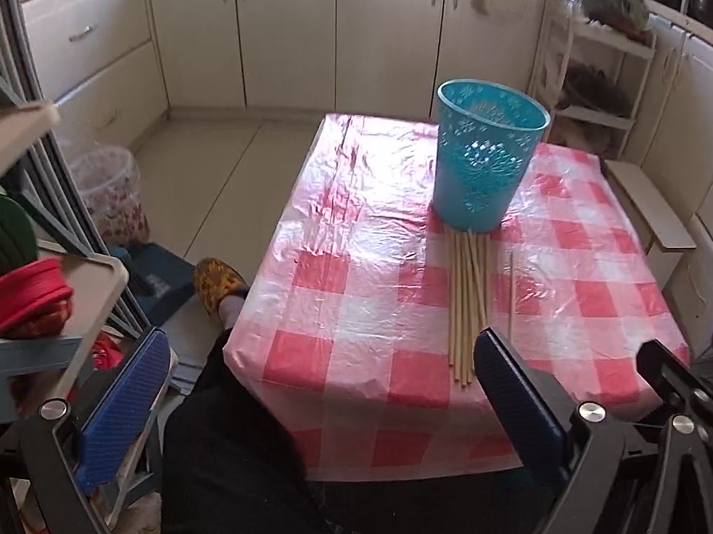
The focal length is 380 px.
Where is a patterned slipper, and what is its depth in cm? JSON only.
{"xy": [216, 280], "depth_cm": 80.3}
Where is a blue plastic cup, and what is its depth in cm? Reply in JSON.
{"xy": [491, 130], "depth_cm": 34.8}
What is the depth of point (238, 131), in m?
1.510
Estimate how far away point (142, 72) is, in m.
1.317
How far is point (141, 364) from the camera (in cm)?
9.1
